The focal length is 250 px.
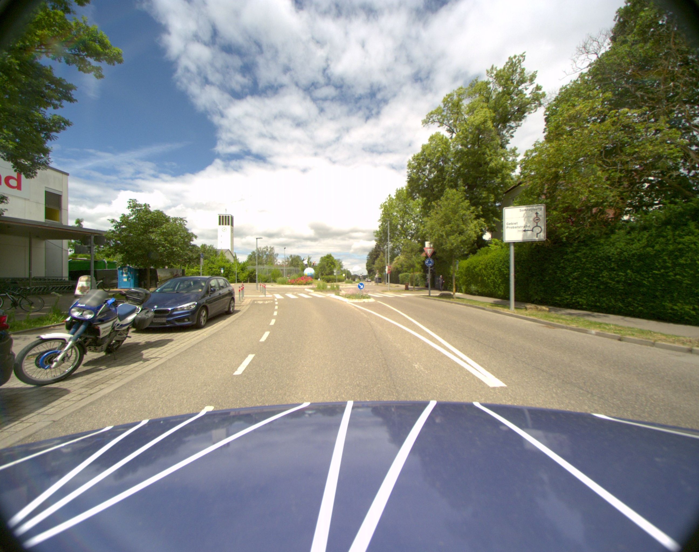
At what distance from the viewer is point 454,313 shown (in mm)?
10652

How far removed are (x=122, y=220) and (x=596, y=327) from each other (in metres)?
25.5

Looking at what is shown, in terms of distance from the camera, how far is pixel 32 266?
16594 millimetres

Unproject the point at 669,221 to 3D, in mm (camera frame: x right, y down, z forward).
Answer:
(10904, -1944, 8408)

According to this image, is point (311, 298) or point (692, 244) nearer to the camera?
point (692, 244)

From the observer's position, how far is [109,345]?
4.54 meters

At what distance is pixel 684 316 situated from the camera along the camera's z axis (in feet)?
24.9

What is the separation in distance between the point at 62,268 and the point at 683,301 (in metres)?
37.6

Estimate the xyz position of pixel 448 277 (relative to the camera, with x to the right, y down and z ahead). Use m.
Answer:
(10.69, -0.17, 26.85)

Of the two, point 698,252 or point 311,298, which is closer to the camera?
point 698,252

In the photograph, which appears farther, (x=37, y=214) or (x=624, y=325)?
(x=37, y=214)

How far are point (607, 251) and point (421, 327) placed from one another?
29.4 feet

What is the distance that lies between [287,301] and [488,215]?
2146 cm

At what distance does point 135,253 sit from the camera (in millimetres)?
15875

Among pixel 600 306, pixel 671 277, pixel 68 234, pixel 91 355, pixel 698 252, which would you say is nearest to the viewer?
pixel 91 355

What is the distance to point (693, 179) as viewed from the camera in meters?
8.42

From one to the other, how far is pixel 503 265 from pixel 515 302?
10.1 feet

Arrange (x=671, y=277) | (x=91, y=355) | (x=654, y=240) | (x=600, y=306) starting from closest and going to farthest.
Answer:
1. (x=91, y=355)
2. (x=671, y=277)
3. (x=654, y=240)
4. (x=600, y=306)

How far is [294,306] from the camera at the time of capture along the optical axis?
1352 cm

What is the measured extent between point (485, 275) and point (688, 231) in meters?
11.4

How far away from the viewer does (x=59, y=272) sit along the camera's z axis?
20.8 m

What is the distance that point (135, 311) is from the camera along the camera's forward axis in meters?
5.29

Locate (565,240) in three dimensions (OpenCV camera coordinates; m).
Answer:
(9.72, -1.72, 11.12)
